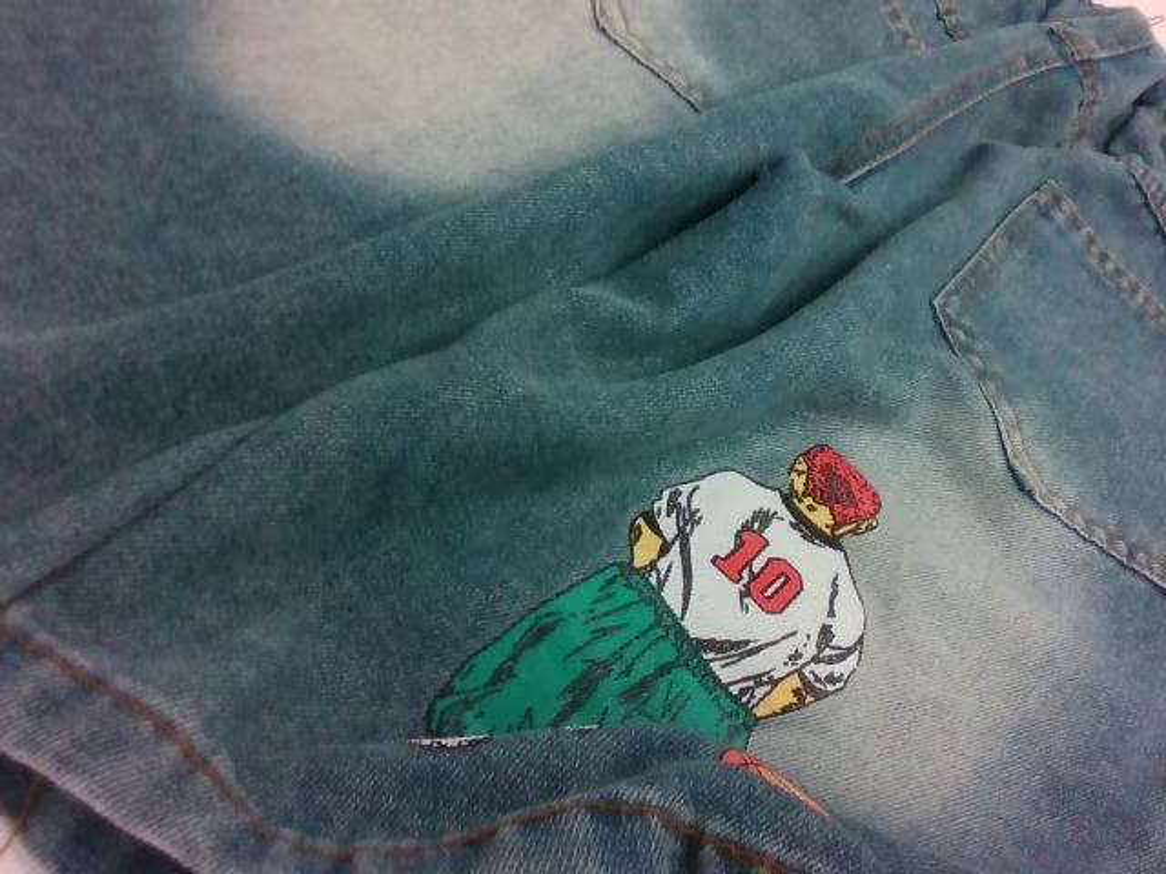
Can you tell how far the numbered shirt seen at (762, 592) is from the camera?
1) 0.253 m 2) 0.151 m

1)

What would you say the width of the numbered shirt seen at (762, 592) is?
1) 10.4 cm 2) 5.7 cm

2)

